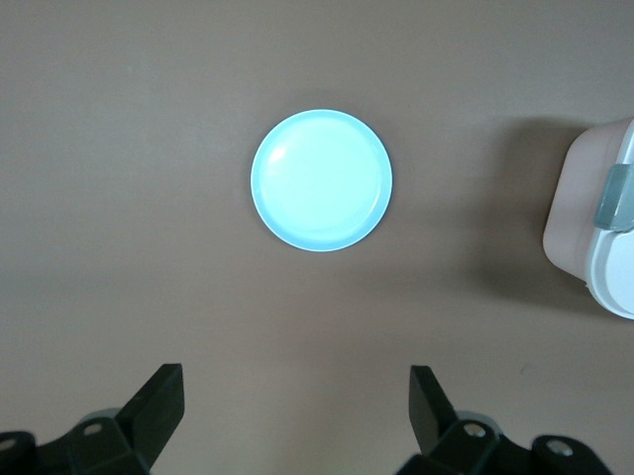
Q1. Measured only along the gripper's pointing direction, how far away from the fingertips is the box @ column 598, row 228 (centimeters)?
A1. 22.8

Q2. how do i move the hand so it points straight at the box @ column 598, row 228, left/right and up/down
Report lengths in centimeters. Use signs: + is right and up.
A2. [29.3, 5.6]

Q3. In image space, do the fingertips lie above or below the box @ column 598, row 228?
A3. below

